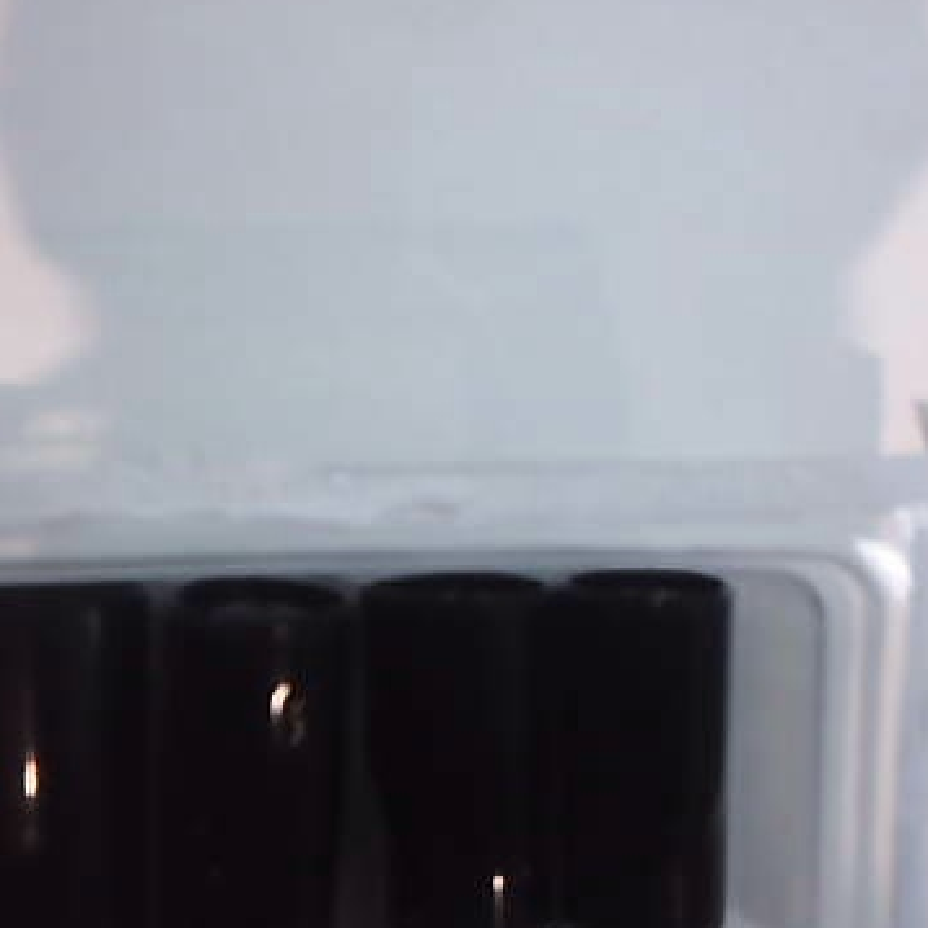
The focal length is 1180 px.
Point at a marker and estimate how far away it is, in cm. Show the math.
Position in the image: (444, 638)
Edges: (391, 902), (547, 899)
Size in the image = sqrt((547 - 391)^2 + (902 - 899)^2) = 156 px
Physical size ≈ 1.4 cm
Distance from the camera = focal length * physical size / size in the image = 1180 * 1.4 / 156 = 10.6 cm
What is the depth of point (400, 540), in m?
0.116
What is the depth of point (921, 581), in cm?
11.7
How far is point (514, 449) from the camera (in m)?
0.115
